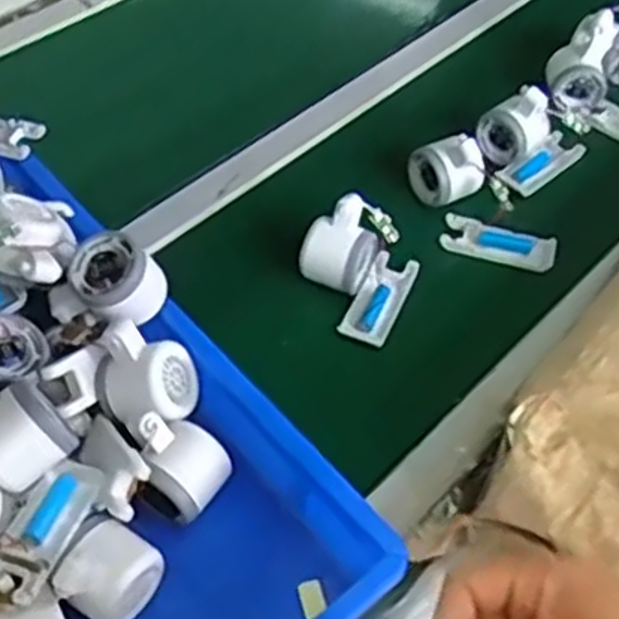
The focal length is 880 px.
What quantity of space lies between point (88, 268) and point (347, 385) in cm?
23.6

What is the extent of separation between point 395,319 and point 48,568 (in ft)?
1.170

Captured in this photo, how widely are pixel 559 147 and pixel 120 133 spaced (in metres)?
0.608

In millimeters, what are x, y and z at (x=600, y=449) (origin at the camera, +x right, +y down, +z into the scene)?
(194, 93, 586)

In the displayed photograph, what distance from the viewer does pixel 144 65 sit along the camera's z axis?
1193 mm

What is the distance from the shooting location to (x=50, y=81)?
3.898 feet

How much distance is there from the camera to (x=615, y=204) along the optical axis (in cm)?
89.5

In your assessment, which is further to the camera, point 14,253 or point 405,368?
point 405,368

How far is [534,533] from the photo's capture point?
57.0cm

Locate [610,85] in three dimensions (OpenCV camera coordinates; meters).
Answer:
(0.324, -0.240, 0.951)

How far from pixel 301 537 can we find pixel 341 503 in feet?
0.212

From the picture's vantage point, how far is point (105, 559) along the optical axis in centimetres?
55.9

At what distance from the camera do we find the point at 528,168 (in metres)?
0.893

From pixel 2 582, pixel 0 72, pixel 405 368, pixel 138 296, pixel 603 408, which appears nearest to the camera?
pixel 2 582

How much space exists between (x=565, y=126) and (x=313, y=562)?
1.673 ft

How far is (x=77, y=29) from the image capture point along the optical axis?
1168mm

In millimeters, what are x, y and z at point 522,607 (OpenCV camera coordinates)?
(91, 128, 375)

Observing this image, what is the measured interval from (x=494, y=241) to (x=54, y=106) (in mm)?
659

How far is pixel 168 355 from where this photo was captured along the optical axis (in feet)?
2.094

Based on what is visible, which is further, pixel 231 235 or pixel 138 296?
pixel 231 235

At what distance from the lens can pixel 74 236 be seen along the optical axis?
2.352 ft

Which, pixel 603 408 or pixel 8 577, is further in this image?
pixel 603 408

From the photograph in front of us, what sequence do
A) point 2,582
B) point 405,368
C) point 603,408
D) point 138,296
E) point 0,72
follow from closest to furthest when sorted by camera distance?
point 2,582
point 603,408
point 138,296
point 405,368
point 0,72
